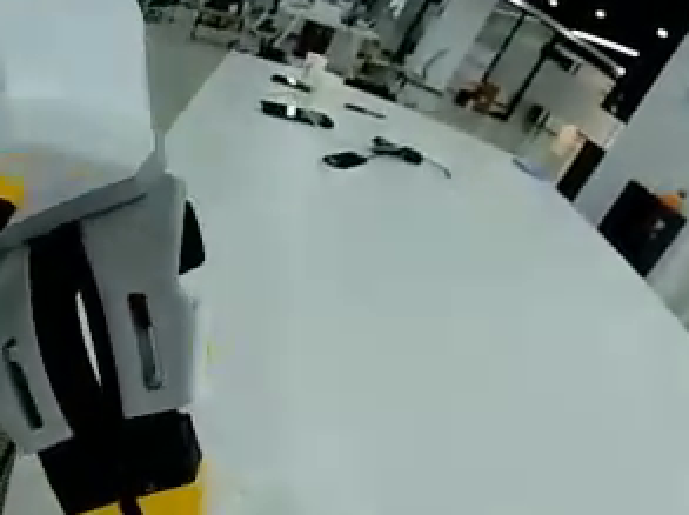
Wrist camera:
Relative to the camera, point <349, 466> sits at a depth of 36 cm.
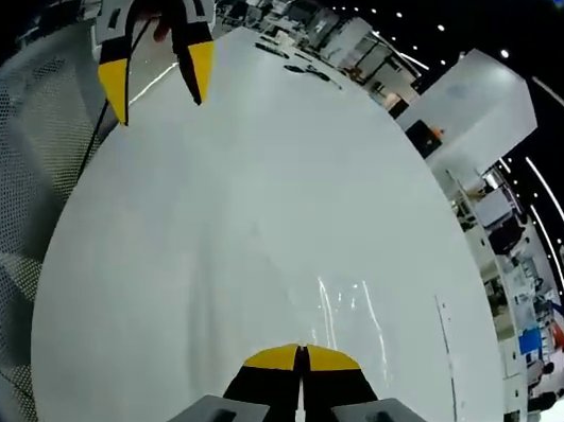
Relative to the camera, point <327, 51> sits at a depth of 465 cm.
